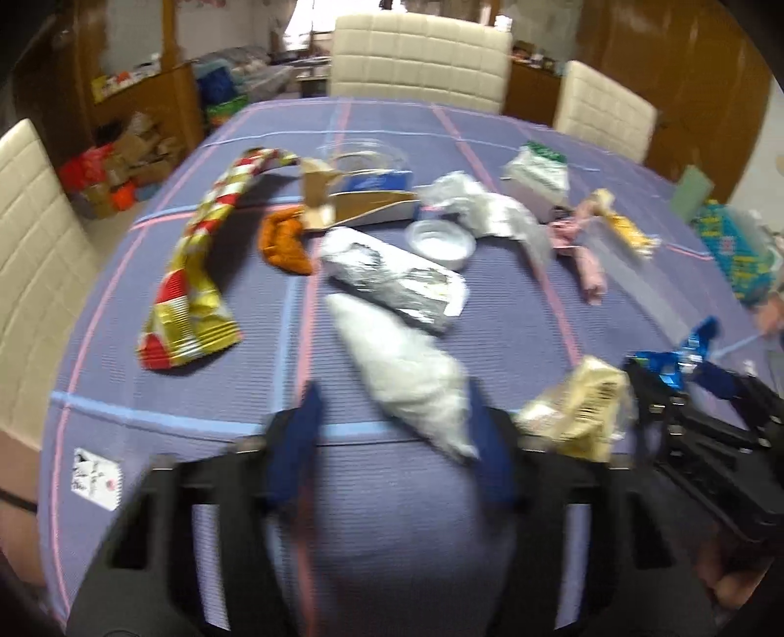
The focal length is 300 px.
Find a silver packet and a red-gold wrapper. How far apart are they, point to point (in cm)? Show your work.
Silver packet: at (397, 280), depth ≈ 14.4 cm
Red-gold wrapper: at (196, 275), depth ≈ 12.6 cm
Difference across the image ≈ 9.9 cm
Depth difference = 14.4 − 12.6 = 1.8 cm
Straight-line distance = √(difference across the image² + depth difference²) = √(9.9² + 1.8²) = 10.1 cm
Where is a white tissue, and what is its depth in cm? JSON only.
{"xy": [407, 373], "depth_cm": 11.2}
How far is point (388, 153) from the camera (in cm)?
27.7
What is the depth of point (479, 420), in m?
0.099
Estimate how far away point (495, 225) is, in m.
0.191
